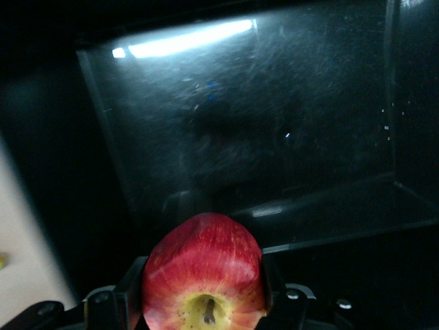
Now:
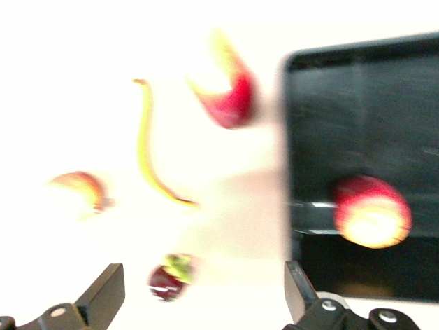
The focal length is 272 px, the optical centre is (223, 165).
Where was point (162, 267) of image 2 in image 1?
out of view
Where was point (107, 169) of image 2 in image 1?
out of view
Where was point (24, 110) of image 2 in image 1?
out of view
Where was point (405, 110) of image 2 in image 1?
[244, 88]
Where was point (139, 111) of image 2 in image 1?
out of view
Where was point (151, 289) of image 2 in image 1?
out of view
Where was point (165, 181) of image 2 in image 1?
out of view
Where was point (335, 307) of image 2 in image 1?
on the gripper
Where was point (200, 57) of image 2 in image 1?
out of view
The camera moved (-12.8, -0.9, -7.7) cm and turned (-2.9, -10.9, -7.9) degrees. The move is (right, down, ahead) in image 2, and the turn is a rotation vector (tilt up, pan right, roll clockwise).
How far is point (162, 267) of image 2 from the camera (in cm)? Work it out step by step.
In image 1: out of view, so can't triangulate
Depth by eye ≈ 40.3 cm
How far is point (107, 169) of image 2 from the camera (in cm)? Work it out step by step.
In image 1: out of view, so can't triangulate
Depth by eye ≈ 39.6 cm
